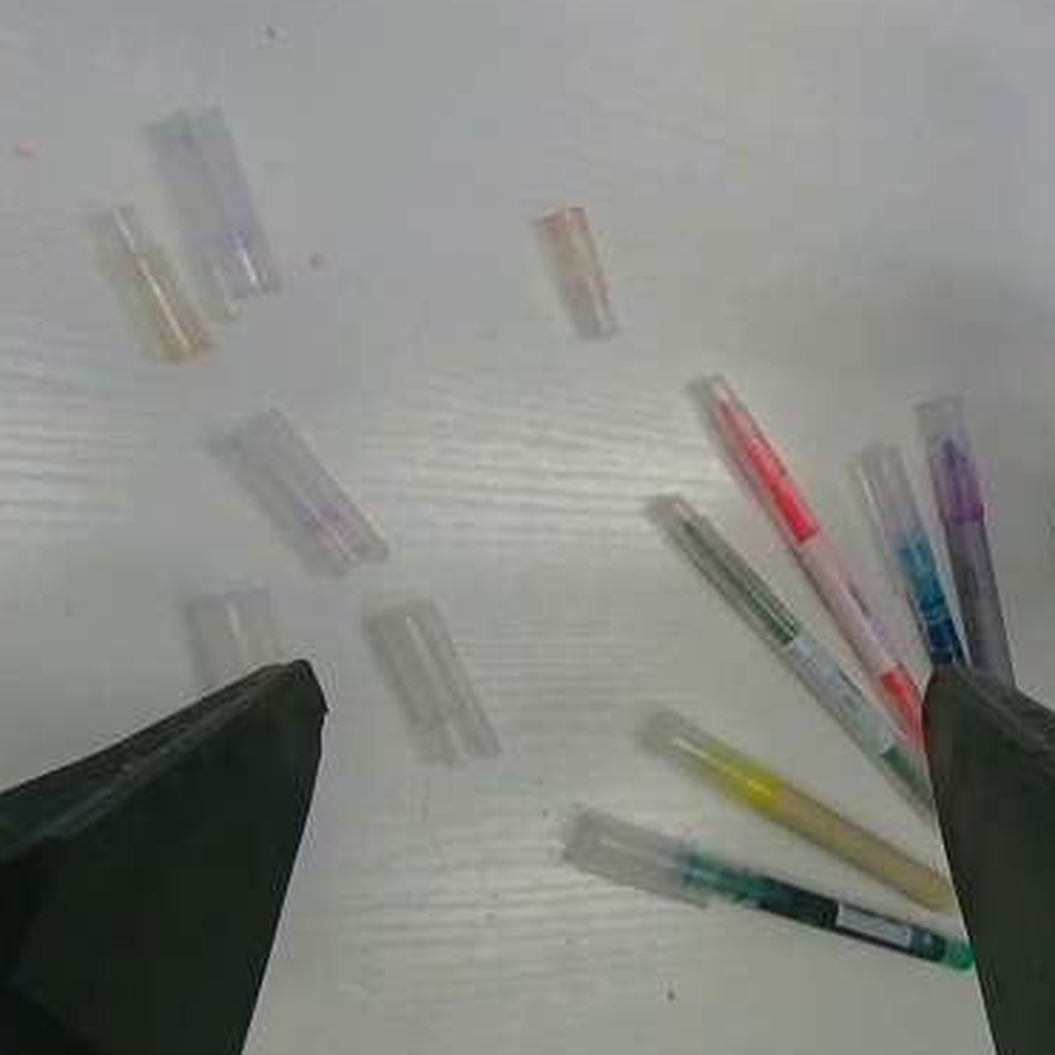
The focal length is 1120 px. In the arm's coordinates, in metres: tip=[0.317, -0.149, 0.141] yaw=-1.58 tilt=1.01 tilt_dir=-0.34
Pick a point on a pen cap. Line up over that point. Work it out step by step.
Pen cap: pixel (408, 632)
Going straight down, the gripper lands at: (386, 654)
Gap right in the image: about 0.006 m
Gap up in the image: about 0.005 m
Image right, in the arm's axes = (cos(yaw), sin(yaw)) = (cos(-1.58), sin(-1.58)) = (-0.009, -1.000)
Image up, in the arm's axes = (-sin(yaw), cos(yaw)) = (1.000, -0.009)
Move = gap right * image right + gap up * image up = 0.006 * (-0.009, -1.000) + 0.005 * (1.000, -0.009) = (0.005, -0.006) m
New position = tip + move = (0.317, -0.149) + (0.005, -0.006) = (0.322, -0.155) m
Length of the move = sqrt(0.005^2 + (-0.006)^2) = 0.008 m
Lined up already (within 0.02 m)? 0.008 < 0.02, so yes
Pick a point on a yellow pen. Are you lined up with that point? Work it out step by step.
Yellow pen: pixel (678, 740)
Going straight down, the gripper lands at: (386, 654)
Gap right in the image: about 0.080 m
Gap up in the image: about -0.025 m
Image right, in the arm's axes = (cos(yaw), sin(yaw)) = (cos(-1.58), sin(-1.58)) = (-0.009, -1.000)
Image up, in the arm's axes = (-sin(yaw), cos(yaw)) = (1.000, -0.009)
Move = gap right * image right + gap up * image up = 0.080 * (-0.009, -1.000) + (-0.025) * (1.000, -0.009) = (-0.026, -0.080) m
New position = tip + move = (0.317, -0.149) + (-0.026, -0.080) = (0.291, -0.229) m
Length of the move = sqrt((-0.026)^2 + (-0.080)^2) = 0.084 m
Lined up (within 0.02 m)? 0.084 >= 0.02, so no
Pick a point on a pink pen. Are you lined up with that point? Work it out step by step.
Pink pen: pixel (735, 427)
Going straight down, the gripper lands at: (386, 654)
Gap right in the image: about 0.094 m
Gap up in the image: about 0.060 m
Image right, in the arm's axes = (cos(yaw), sin(yaw)) = (cos(-1.58), sin(-1.58)) = (-0.009, -1.000)
Image up, in the arm's axes = (-sin(yaw), cos(yaw)) = (1.000, -0.009)
Move = gap right * image right + gap up * image up = 0.094 * (-0.009, -1.000) + 0.060 * (1.000, -0.009) = (0.059, -0.095) m
New position = tip + move = (0.317, -0.149) + (0.059, -0.095) = (0.376, -0.244) m
Length of the move = sqrt(0.059^2 + (-0.095)^2) = 0.112 m
Lined up (within 0.02 m)? 0.112 >= 0.02, so no
